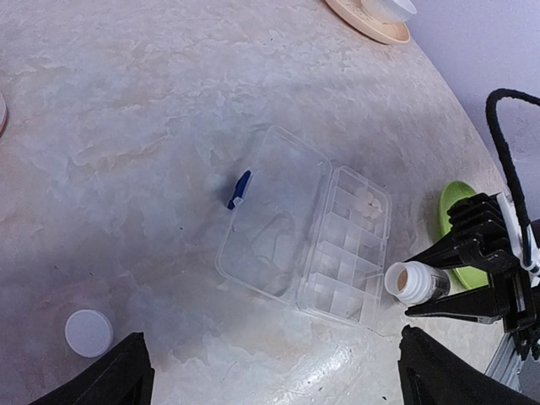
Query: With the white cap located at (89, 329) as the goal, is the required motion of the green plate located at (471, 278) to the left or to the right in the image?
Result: Left
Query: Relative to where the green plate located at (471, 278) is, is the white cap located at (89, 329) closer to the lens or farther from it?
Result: Closer
